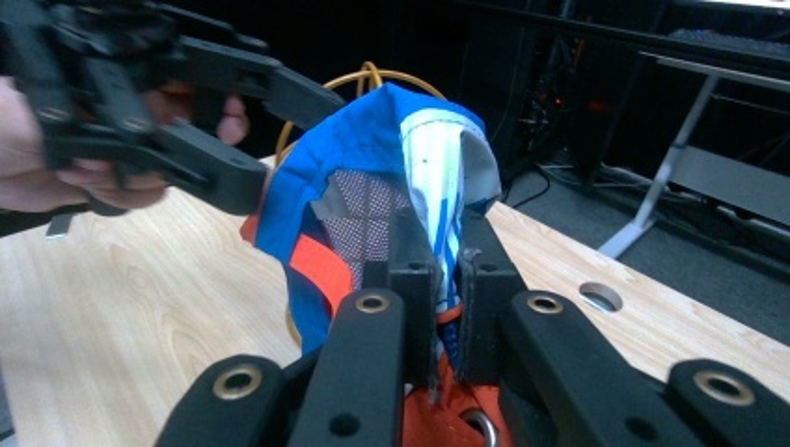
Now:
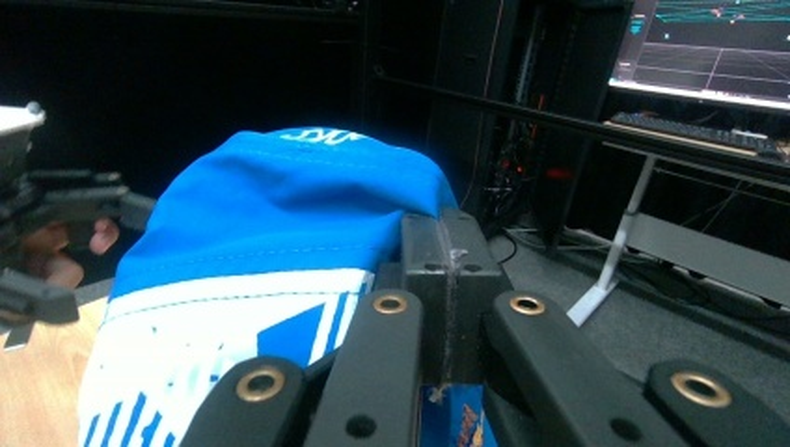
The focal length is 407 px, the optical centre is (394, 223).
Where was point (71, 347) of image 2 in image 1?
[107, 237]
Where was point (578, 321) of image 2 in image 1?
[611, 259]
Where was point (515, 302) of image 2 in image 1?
on the gripper
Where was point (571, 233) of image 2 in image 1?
[608, 171]
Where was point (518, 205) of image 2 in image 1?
[554, 140]
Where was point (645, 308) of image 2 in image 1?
[683, 247]
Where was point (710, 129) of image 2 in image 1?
[787, 45]
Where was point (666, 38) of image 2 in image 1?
out of view
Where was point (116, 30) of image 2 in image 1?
out of view
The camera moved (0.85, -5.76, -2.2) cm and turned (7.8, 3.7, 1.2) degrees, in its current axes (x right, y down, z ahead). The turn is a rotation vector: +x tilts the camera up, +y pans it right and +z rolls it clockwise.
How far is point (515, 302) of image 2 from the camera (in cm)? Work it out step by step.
In image 1: it moves with the camera, so can't triangulate
Depth ~ 7.3 cm
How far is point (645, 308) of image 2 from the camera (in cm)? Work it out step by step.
In image 1: (683, 247)
Lens distortion: small
Without the rotation = (683, 247) rotated by (-7.8, -3.7, -1.2) degrees = (650, 295)
Parallax in y = 295 - 308 = -13 px
Pixels from centre = 295 - 223 = 72 px
Depth = (focal length * move down - pixels from centre * move ahead) / parallax = (407 * (-5.76) - 72 * (-2.2)) / (-13) = (-2344.32 - (-158.4)) / (-13) = -2185.92 / (-13) = 168.1 cm
